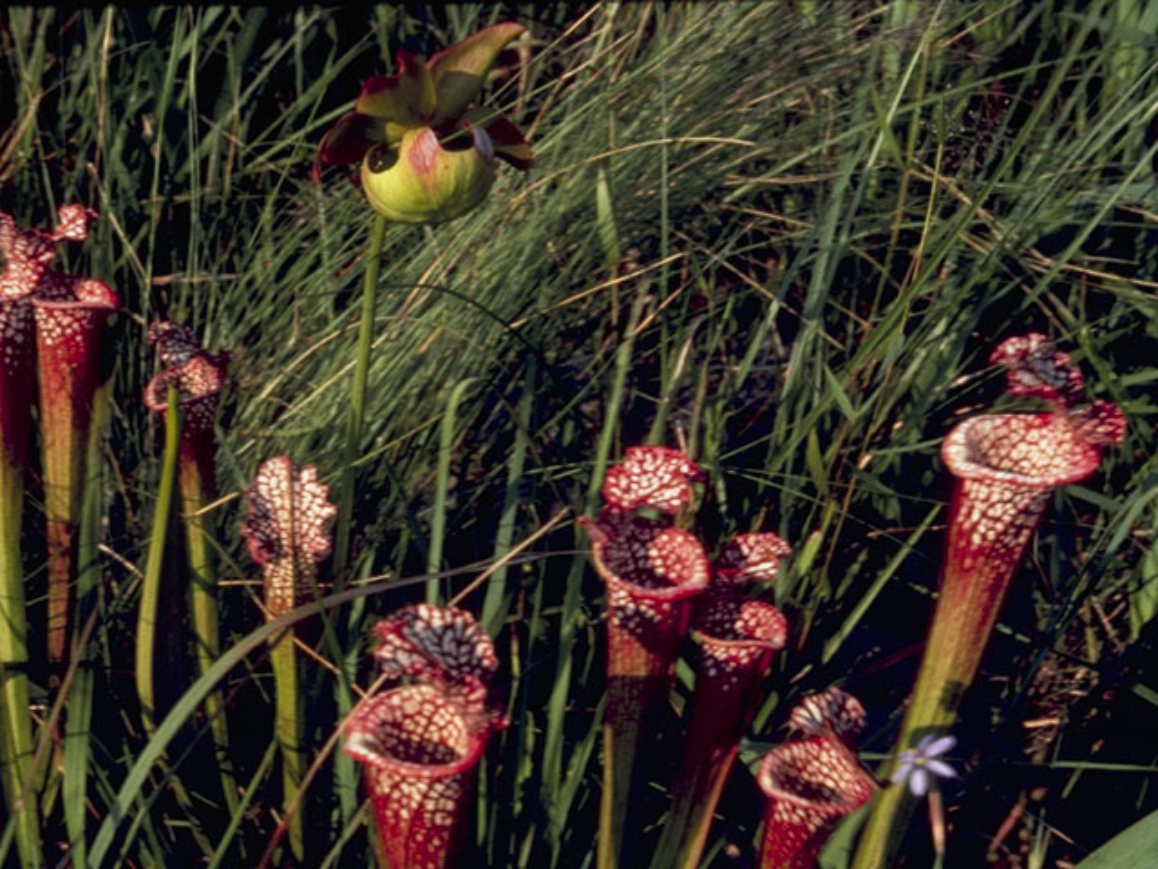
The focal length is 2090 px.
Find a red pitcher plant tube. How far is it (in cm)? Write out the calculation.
Pixel: (196, 491)
Opposite edges: (181, 324), (232, 806)
Apparent span = √((232 - 181)² + (806 - 324)²) = 485 px
Real span ≈ 34.9 cm
Depth = focal length · real span / apparent span = 2090 · 34.9 / 485 = 150.4 cm
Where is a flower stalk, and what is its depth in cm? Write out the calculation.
Pixel: (413, 181)
Opposite edges: (337, 589), (451, 46)
Apparent span = √((451 - 337)² + (589 - 46)²) = 555 px
Real span ≈ 35.0 cm
Depth = focal length · real span / apparent span = 2090 · 35.0 / 555 = 131.8 cm
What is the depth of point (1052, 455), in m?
1.430
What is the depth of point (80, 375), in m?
1.500
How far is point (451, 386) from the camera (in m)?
1.878
